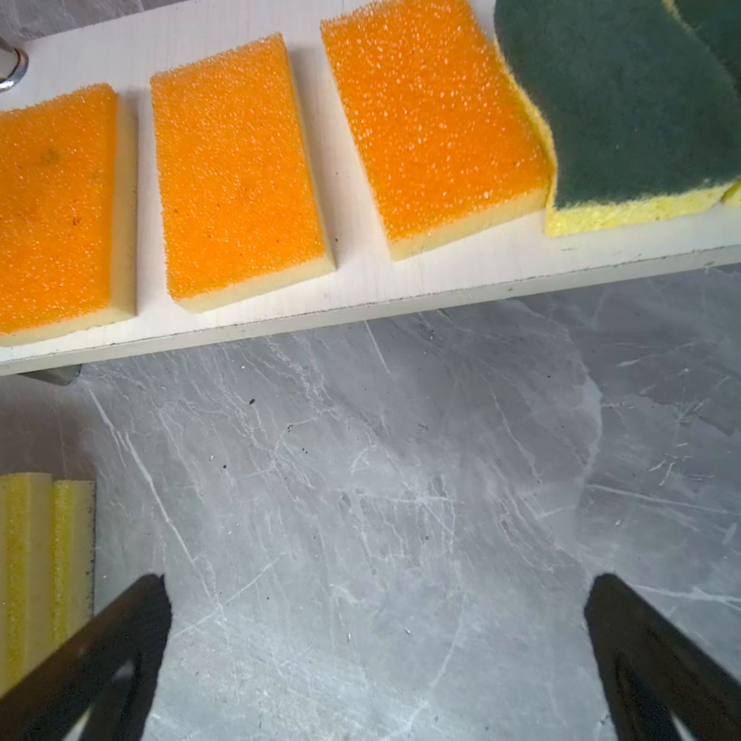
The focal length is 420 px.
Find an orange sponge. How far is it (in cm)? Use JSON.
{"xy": [242, 227], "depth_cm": 17.8}
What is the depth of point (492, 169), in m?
0.17
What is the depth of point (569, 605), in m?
0.20
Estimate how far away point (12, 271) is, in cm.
19.0
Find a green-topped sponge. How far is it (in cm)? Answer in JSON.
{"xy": [629, 99], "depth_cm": 16.0}
